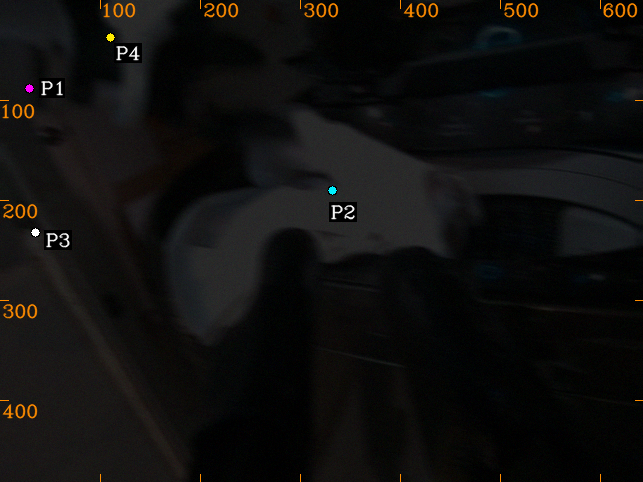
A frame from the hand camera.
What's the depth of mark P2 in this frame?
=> 29 cm.
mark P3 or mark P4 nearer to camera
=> Mark P4.
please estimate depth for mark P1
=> 21 cm.
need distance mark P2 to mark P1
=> 18 cm.
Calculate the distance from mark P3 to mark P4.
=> 24 cm.
